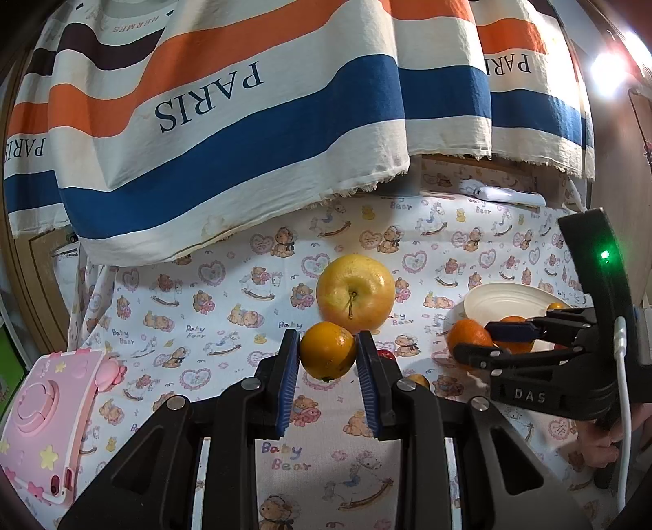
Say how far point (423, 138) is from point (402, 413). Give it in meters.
The distance is about 0.278m.
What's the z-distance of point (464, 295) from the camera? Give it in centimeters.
33.7cm from the camera.
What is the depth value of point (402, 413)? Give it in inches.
The depth is 2.6in.
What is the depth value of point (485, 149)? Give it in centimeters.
I'd estimate 21.3cm.
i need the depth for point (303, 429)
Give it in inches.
6.7in.
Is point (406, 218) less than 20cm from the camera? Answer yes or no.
no
